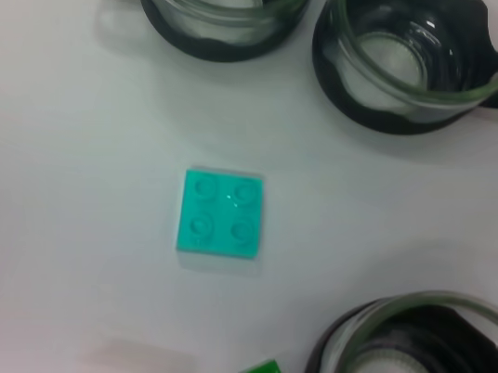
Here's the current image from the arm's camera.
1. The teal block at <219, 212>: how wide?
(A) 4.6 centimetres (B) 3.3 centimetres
(B)
